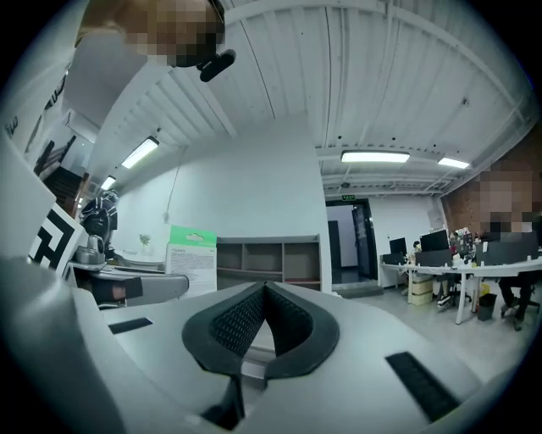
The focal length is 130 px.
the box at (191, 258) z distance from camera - 0.5 ft
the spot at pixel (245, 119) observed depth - 4.7 ft
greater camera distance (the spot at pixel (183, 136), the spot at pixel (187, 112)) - the spot at pixel (183, 136)
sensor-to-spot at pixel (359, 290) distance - 8.5 ft
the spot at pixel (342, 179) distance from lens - 7.9 ft
